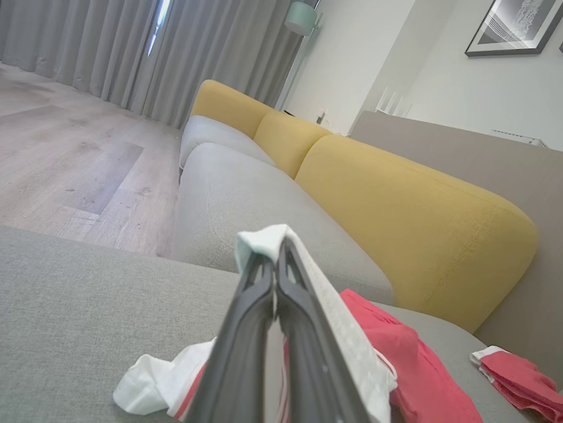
Depth-wise, the point at (459, 183) or the point at (440, 336): which comes first?
point at (440, 336)
Depth-wise, the point at (238, 378) or the point at (552, 80): which comes first?
point at (238, 378)
Depth-wise, the point at (440, 71) or the point at (519, 20): which comes first?
point at (519, 20)
How far off is the point at (30, 366) from whoever took this picture? Answer in centimeters. Number only.
17.9
How far would I have to move to get from the point at (238, 378) to the point at (519, 20) in a straight line? Answer in centimeters. Number only.
196.7
Please determine how far apart the point at (440, 336) and the point at (552, 80) are. Answer in centimeters. Number only.
129.8
